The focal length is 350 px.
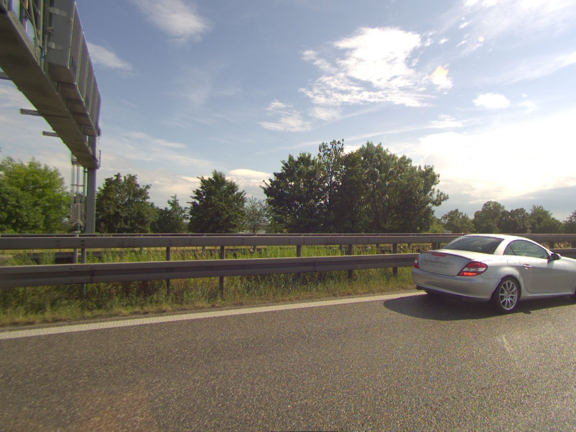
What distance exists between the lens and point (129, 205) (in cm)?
3988

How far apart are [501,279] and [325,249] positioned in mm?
4097

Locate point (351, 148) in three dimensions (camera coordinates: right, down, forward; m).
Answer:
(6.52, -6.54, 35.50)

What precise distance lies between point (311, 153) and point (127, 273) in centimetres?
3123

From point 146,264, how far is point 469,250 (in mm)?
5534

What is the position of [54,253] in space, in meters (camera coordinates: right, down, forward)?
(-4.94, 0.78, 7.91)

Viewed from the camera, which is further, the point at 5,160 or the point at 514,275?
the point at 5,160

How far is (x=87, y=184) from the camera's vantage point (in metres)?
24.8

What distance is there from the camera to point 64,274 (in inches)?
228

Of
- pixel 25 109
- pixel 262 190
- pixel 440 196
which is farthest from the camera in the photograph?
pixel 440 196

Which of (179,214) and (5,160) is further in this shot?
(179,214)

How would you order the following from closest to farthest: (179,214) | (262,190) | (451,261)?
(451,261), (262,190), (179,214)

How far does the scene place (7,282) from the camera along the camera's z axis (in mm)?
5514

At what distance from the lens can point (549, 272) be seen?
20.5 ft

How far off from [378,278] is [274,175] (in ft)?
92.3

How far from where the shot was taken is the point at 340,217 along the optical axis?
35.7 m

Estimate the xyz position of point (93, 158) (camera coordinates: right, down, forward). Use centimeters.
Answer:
(-1170, -333, 2243)

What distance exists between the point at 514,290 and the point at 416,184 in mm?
30479

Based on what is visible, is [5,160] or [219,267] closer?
[219,267]

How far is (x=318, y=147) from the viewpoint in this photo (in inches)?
1556

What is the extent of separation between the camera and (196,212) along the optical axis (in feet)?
130

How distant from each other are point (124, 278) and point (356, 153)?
3137 centimetres

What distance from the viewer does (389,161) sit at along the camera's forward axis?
3444 centimetres
